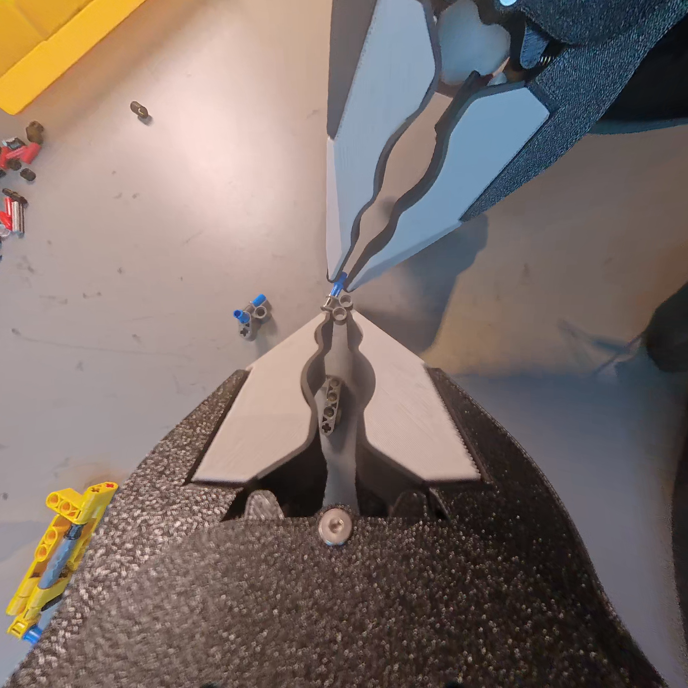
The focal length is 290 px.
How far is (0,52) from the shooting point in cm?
18.4

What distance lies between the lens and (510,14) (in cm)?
8.7

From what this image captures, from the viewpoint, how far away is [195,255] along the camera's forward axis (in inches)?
7.28

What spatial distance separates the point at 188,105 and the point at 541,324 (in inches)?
10.89

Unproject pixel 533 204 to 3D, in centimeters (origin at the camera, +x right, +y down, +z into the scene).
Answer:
(11.2, -8.2, 17.0)

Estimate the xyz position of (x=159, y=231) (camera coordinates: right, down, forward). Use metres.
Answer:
(-0.122, -0.074, 0.191)

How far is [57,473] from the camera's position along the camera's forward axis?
166 mm

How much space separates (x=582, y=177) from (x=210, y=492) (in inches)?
9.44

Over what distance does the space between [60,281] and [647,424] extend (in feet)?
1.148

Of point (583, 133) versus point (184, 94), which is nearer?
point (583, 133)

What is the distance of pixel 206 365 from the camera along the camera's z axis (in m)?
0.171

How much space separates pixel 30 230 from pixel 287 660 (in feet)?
0.953

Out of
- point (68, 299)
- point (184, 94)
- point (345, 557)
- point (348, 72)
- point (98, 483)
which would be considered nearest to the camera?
point (345, 557)

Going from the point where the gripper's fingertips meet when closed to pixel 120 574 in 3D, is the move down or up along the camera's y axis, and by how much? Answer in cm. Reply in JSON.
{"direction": "down", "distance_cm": 5.4}

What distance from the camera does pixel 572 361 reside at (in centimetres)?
15.3

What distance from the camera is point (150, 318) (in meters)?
0.180

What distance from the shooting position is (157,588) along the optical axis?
0.044 meters

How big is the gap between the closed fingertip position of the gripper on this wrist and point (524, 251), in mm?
111

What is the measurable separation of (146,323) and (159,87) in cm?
18.0

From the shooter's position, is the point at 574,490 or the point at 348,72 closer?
the point at 348,72

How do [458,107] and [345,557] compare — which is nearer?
[345,557]

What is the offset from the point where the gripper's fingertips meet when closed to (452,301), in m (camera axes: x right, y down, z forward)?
(0.062, -0.010, 0.012)

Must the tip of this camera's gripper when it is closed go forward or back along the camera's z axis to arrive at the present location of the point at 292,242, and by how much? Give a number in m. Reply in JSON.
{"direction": "forward", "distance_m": 0.028}

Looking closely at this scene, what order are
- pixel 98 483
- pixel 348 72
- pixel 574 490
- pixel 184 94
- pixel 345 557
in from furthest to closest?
pixel 184 94, pixel 98 483, pixel 574 490, pixel 348 72, pixel 345 557

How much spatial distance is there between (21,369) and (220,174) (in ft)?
0.578

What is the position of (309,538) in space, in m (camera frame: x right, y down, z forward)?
(-0.006, 0.034, 0.051)

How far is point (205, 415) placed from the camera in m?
0.079
